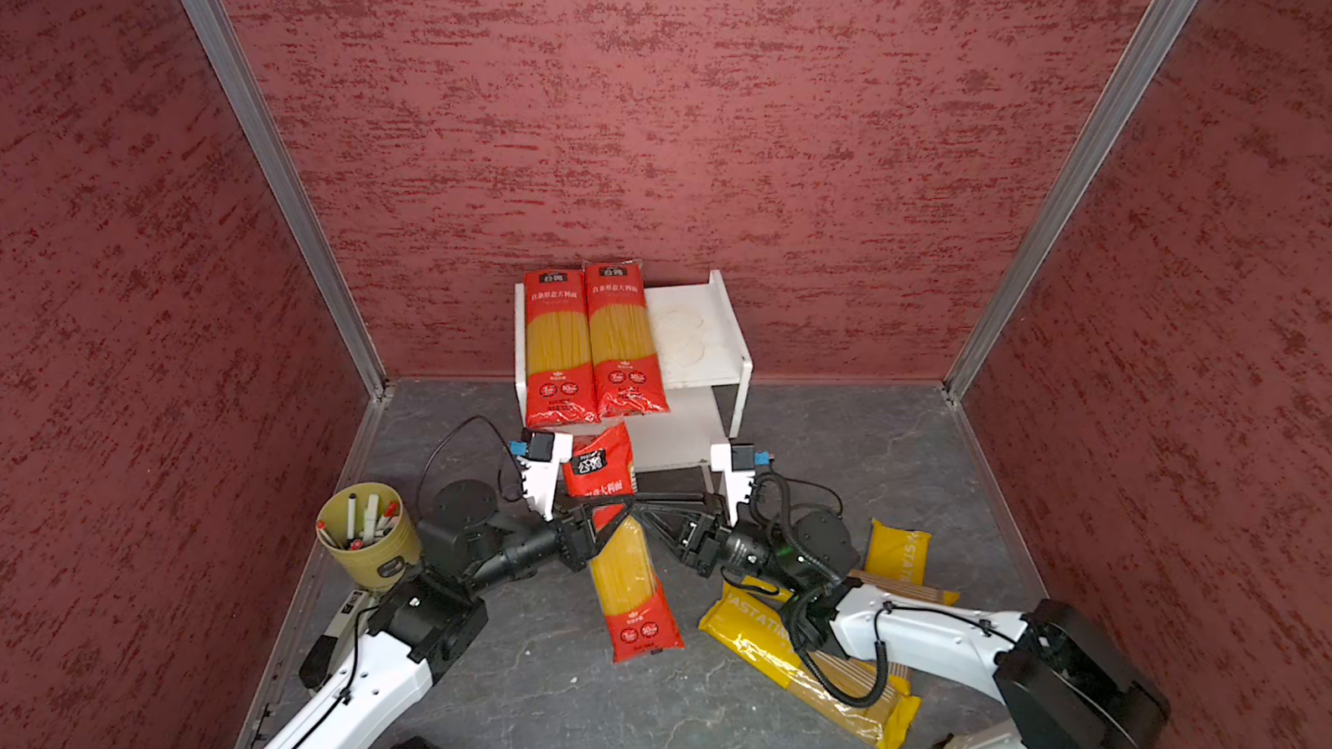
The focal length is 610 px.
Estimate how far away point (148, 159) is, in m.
0.690
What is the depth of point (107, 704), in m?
0.641
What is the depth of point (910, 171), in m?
0.926
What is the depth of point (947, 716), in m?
0.838
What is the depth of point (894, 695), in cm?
82.1
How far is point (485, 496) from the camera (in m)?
0.548
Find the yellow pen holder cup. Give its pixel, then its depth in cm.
(352, 518), 89.7 cm
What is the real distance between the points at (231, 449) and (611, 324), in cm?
54.8
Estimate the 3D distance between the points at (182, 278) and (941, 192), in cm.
107.0
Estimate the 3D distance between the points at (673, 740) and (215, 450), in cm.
71.7
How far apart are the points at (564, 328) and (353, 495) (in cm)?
40.0
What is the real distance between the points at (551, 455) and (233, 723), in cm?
65.1
